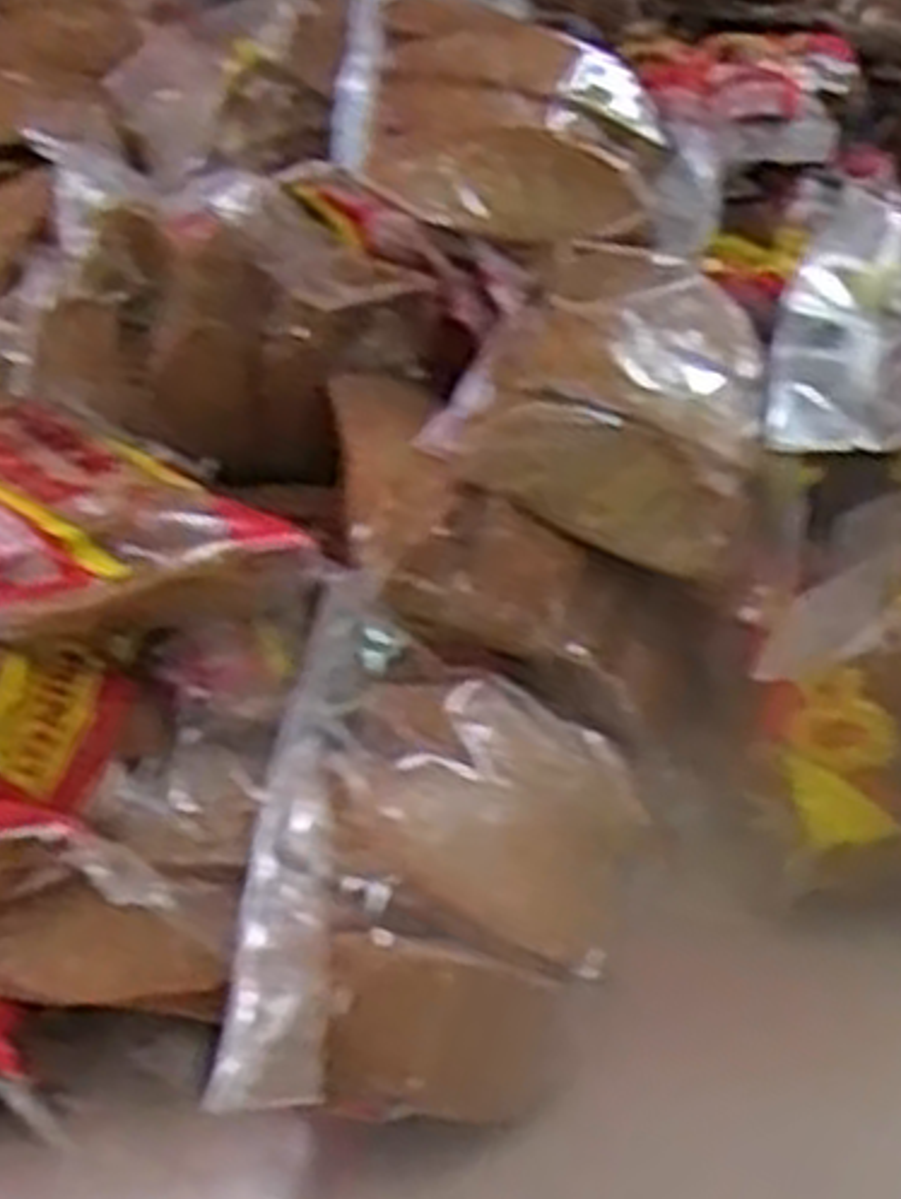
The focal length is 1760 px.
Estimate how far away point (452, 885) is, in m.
0.423
